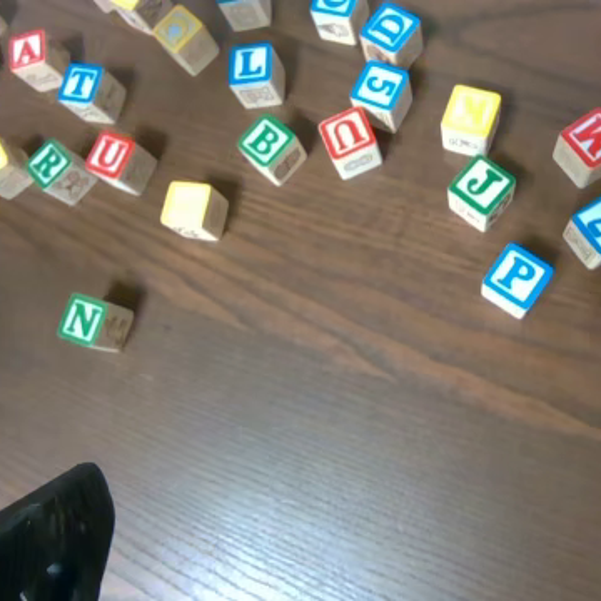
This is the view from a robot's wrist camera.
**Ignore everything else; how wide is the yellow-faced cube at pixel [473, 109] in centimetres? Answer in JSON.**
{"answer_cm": 3.3}

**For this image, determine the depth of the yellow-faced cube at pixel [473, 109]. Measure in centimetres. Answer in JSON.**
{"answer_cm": 33.3}

